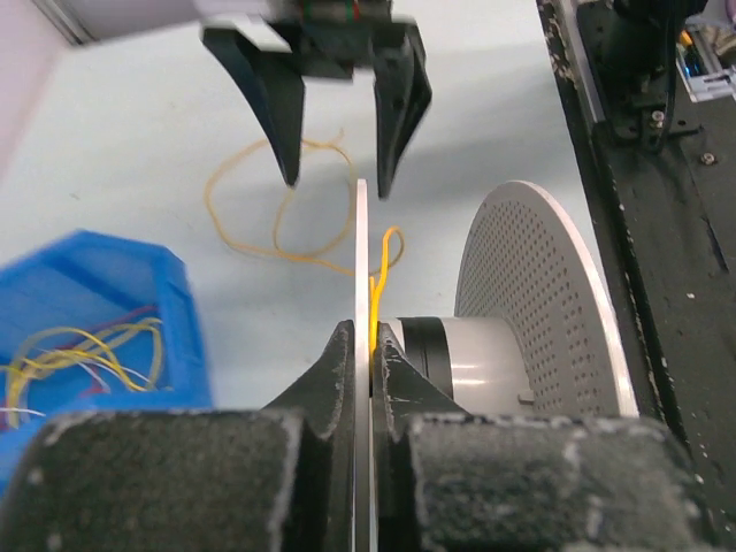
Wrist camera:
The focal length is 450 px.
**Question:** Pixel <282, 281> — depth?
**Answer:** 0.423 meters

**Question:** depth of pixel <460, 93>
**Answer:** 0.483 meters

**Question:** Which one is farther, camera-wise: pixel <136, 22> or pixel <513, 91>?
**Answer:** pixel <136, 22>

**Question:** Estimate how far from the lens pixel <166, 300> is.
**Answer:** 0.374 meters

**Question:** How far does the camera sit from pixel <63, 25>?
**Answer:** 0.720 meters

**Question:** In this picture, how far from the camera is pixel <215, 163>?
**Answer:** 0.515 meters

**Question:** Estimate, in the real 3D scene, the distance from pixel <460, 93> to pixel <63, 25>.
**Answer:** 0.673 meters

